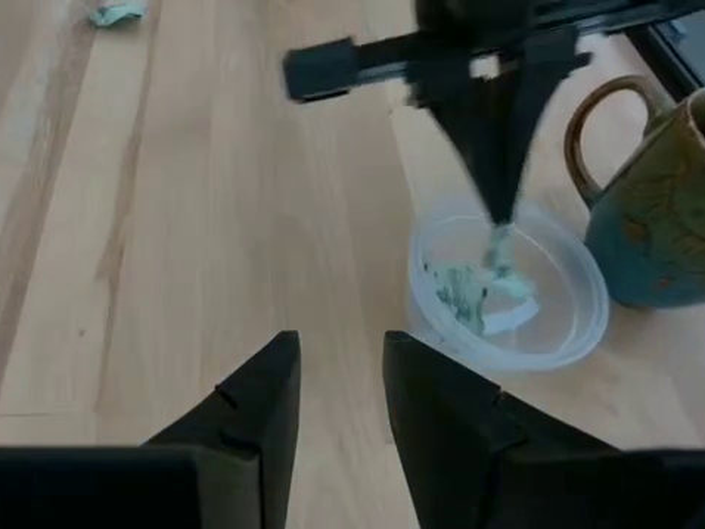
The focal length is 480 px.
If a hand at the photo's centre retreats from the bin at <556, 319>, does it go left or right?
Answer: left
With the least rotation, the arm should get the mug at <674, 192> off the edge of the image. Should the camera yaw right or left?
Answer: left
